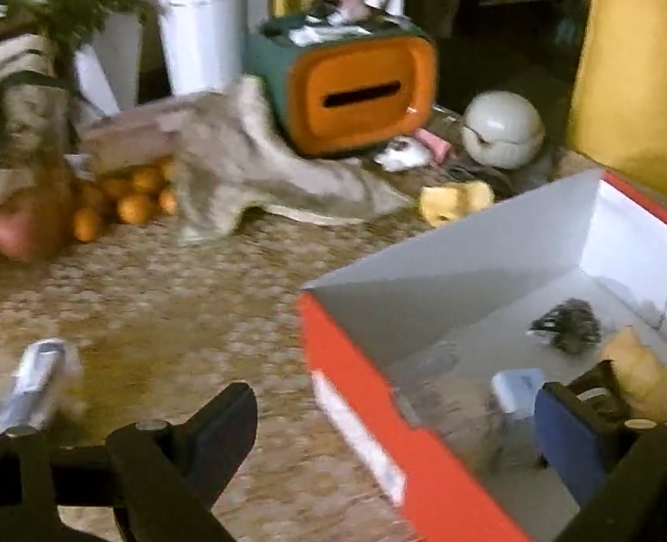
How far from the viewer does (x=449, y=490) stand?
0.275m

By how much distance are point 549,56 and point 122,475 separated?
273.3cm

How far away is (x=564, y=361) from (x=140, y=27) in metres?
1.644

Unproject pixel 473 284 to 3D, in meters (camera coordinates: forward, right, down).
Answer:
(0.446, 0.106, 0.011)

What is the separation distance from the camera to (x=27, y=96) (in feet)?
1.688

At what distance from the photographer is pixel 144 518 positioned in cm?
7.4

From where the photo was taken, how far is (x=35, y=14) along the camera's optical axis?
4.575 ft

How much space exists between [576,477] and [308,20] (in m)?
0.647

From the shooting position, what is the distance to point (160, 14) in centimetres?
167.4

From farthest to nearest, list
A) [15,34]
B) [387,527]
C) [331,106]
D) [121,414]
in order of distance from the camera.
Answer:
[15,34]
[331,106]
[121,414]
[387,527]

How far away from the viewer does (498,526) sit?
0.241 m

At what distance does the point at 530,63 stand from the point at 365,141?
6.845 feet

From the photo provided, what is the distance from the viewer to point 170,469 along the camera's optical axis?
90 millimetres

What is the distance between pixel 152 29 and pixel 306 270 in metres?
1.500

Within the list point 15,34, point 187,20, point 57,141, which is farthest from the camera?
point 187,20

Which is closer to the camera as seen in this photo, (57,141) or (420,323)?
(420,323)

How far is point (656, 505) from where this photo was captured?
0.070m

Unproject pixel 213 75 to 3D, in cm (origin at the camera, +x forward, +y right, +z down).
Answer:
(174.2, -38.0, -59.6)

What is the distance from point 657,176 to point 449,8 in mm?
2025

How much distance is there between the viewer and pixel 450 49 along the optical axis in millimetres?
2390

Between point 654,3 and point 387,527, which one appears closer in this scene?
point 387,527

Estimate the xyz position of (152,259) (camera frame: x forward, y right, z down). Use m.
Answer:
(0.557, -0.175, -0.010)

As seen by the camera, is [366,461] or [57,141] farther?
[57,141]
